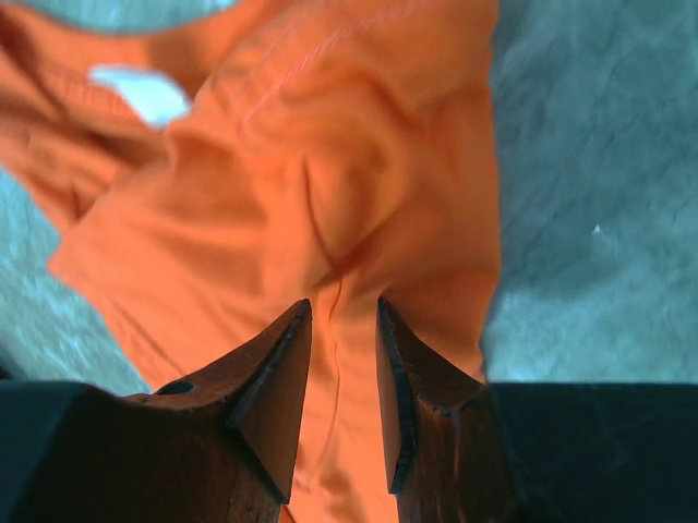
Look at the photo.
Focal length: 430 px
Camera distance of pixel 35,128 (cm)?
Approximately 18.6 cm
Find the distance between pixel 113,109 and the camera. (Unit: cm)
Approximately 16.7 cm
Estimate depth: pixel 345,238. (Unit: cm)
Approximately 13.6 cm
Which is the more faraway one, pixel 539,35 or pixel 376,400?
Pixel 376,400
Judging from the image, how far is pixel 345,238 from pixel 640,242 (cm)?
Approximately 8.2 cm
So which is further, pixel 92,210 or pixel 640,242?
Pixel 92,210
